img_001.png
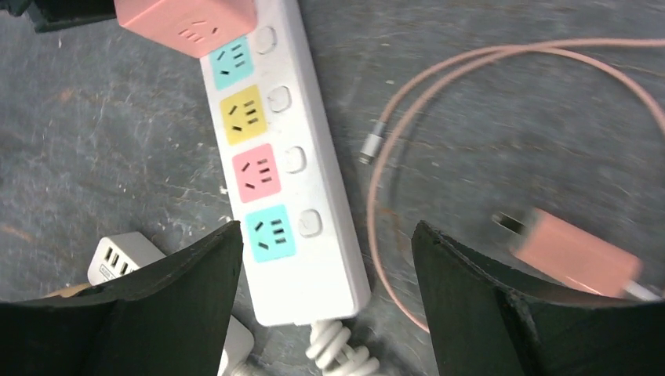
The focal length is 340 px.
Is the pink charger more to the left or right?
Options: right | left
right
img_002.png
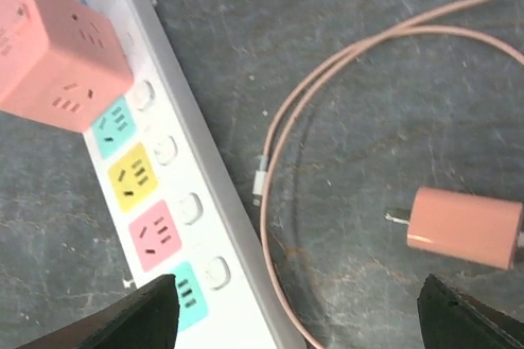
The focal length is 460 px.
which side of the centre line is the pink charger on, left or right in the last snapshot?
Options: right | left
left
